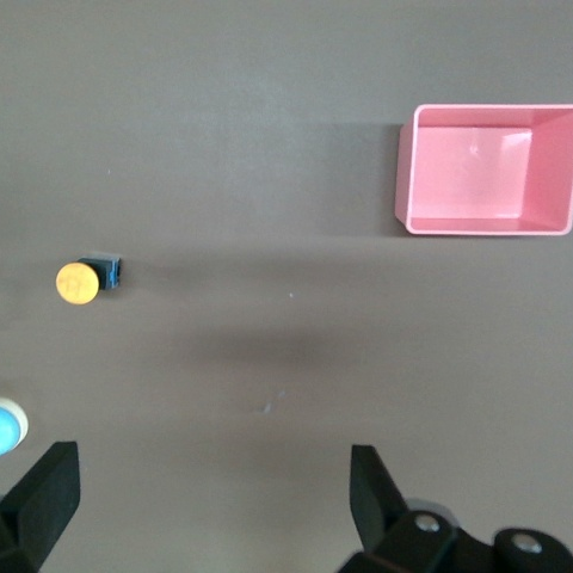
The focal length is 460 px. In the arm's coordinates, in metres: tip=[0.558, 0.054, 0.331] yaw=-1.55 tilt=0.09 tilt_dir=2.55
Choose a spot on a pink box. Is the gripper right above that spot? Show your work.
Pink box: pixel (484, 170)
Going straight down, the gripper lands at: (252, 285)
Error right in the picture ≈ 0.234 m
Error up in the picture ≈ 0.117 m
Picture right, in the arm's axes = (cos(yaw), sin(yaw)) = (cos(-1.55), sin(-1.55)) = (0.021, -1.000)
Picture up, in the arm's axes = (-sin(yaw), cos(yaw)) = (1.000, 0.021)
Move = error right * picture right + error up * picture up = 0.234 * (0.021, -1.000) + 0.117 * (1.000, 0.021) = (0.122, -0.232) m
Goal = tip + move = (0.558, 0.054) + (0.122, -0.232) = (0.680, -0.178) m
Distance to move = sqrt(0.122^2 + (-0.232)^2) = 0.262 m
Lined up (within 0.02 m)? 0.262 >= 0.02, so no
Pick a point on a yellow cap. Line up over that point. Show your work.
Yellow cap: pixel (75, 279)
Going straight down, the gripper lands at: (252, 285)
Error right in the picture ≈ -0.159 m
Error up in the picture ≈ 0.020 m
Picture right, in the arm's axes = (cos(yaw), sin(yaw)) = (cos(-1.55), sin(-1.55)) = (0.021, -1.000)
Picture up, in the arm's axes = (-sin(yaw), cos(yaw)) = (1.000, 0.021)
Move = error right * picture right + error up * picture up = -0.159 * (0.021, -1.000) + 0.020 * (1.000, 0.021) = (0.017, 0.159) m
Goal = tip + move = (0.558, 0.054) + (0.017, 0.159) = (0.575, 0.213) m
Distance to move = sqrt(0.017^2 + 0.159^2) = 0.160 m
Lined up before the move (within 0.02 m)? 0.160 >= 0.02, so no
